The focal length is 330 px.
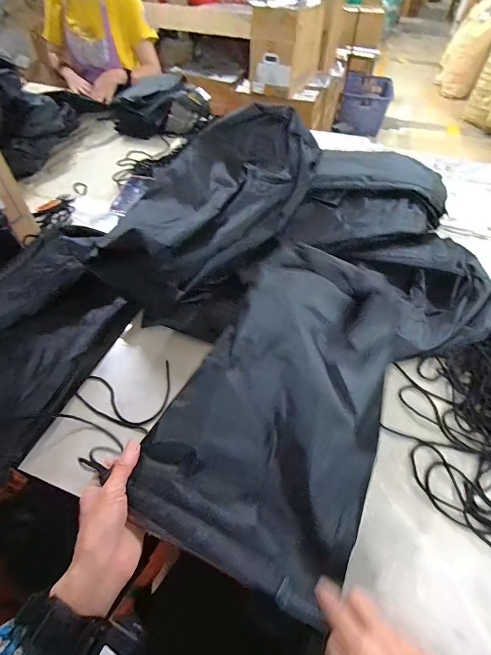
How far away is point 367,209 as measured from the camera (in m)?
0.595

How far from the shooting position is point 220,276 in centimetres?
56.1

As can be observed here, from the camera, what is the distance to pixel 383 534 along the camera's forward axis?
15.05 inches

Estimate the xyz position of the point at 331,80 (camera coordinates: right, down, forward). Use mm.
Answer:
(577, -1652, 2220)

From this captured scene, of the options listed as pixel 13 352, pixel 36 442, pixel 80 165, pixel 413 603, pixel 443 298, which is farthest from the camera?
pixel 80 165

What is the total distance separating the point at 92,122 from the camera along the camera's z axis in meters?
1.104

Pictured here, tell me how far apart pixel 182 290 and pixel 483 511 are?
49.9 cm

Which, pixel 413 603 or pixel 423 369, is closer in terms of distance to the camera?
pixel 413 603

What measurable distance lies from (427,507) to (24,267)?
2.338ft

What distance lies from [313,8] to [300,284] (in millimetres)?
2116

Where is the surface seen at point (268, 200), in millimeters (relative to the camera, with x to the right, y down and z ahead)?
(38, -213, 558)

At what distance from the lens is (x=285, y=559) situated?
0.333 m

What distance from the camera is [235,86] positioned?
83.78 inches

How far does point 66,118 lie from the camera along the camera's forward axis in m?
1.050

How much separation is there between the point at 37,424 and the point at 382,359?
1.550 ft

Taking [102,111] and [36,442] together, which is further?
[102,111]

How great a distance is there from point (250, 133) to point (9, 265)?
0.496 metres

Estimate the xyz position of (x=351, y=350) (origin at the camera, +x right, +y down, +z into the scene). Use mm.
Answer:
(132, 28, 413)

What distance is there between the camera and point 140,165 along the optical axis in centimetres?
91.3

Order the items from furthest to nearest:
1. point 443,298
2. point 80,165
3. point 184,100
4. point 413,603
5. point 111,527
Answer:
point 184,100, point 80,165, point 443,298, point 413,603, point 111,527

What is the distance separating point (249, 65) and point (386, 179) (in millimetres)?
1855

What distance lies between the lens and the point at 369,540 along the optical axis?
380mm
